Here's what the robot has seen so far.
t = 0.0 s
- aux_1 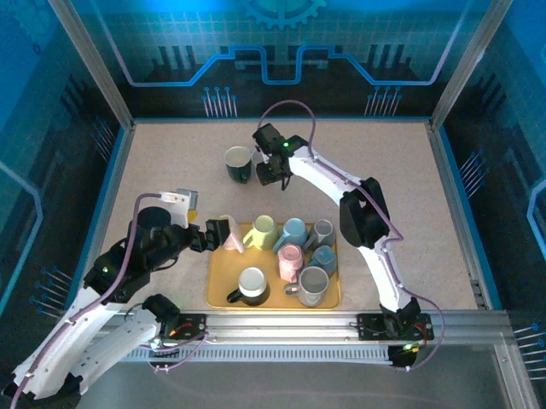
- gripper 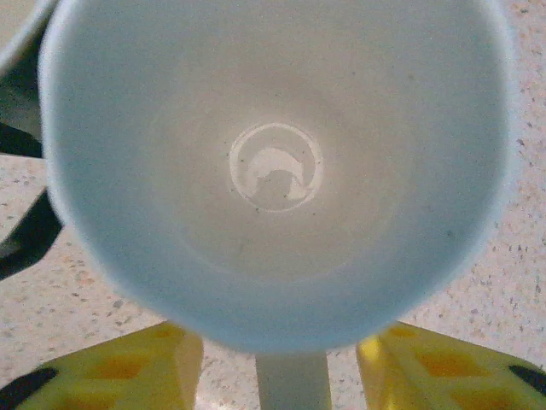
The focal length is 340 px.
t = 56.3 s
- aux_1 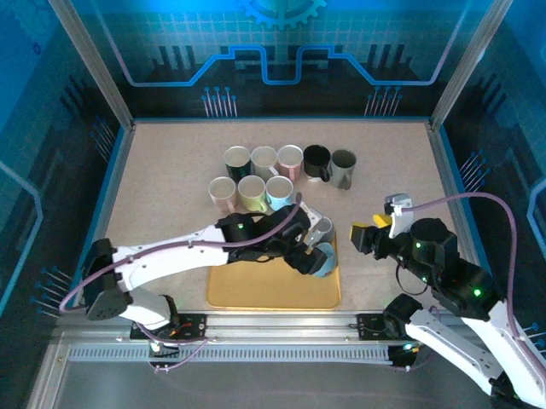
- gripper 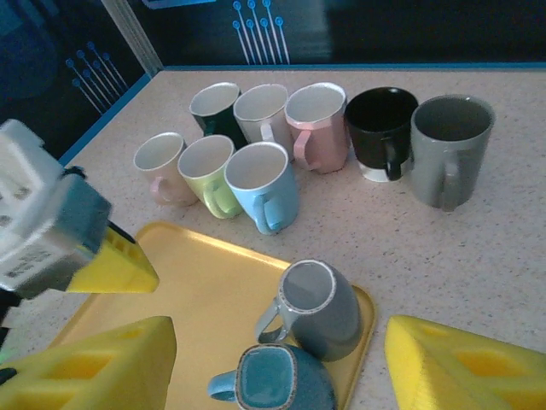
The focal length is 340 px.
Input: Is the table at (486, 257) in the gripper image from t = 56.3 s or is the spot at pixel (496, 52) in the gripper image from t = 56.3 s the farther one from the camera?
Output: the spot at pixel (496, 52) in the gripper image from t = 56.3 s
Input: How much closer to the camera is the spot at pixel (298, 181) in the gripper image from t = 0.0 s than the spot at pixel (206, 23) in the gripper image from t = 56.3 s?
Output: 61.8 cm
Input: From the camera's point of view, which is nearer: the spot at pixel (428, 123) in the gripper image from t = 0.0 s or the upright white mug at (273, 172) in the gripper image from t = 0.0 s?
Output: the spot at pixel (428, 123) in the gripper image from t = 0.0 s
